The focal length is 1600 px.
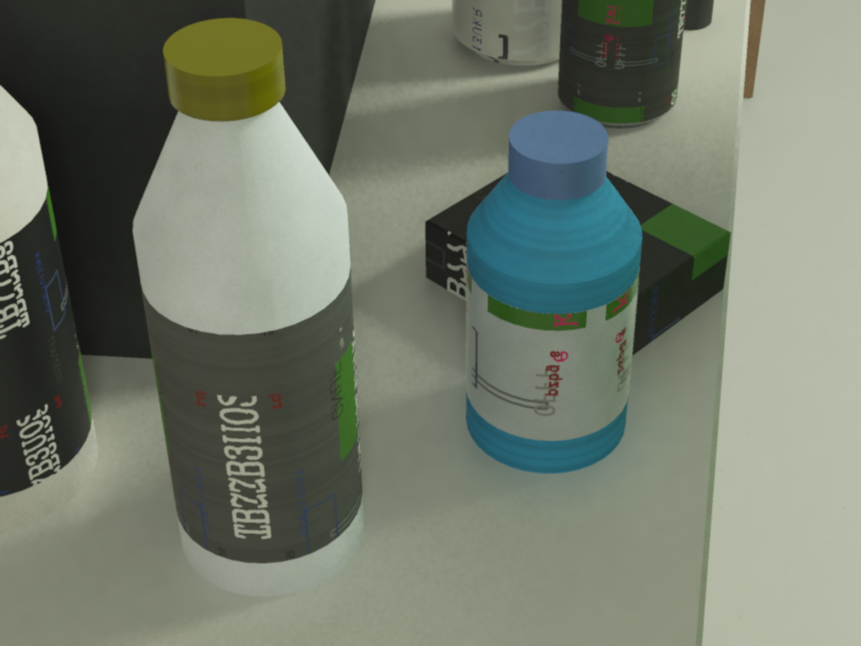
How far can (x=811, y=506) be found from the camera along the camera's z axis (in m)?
1.620

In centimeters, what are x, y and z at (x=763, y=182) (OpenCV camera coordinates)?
(43.3, -18.2, 207.9)

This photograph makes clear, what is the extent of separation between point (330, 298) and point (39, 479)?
134 millimetres

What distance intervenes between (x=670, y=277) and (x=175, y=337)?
0.684 feet

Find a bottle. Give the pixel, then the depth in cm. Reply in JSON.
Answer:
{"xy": [250, 322], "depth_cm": 42.3}

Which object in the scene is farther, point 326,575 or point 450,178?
point 450,178

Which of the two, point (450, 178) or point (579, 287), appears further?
point (450, 178)

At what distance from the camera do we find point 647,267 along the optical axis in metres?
0.573

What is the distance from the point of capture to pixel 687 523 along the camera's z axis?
0.512 m

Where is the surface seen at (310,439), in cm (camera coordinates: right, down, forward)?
(-3.4, 3.3, 45.6)

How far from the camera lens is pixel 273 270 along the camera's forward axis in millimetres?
416

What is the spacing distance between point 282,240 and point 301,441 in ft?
0.222

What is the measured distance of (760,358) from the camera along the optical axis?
1802 mm

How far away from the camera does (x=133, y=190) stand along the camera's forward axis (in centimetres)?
53.3

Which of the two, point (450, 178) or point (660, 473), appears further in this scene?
point (450, 178)

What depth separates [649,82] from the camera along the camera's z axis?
0.682m

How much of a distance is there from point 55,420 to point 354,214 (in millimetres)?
187

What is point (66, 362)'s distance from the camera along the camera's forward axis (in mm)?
500
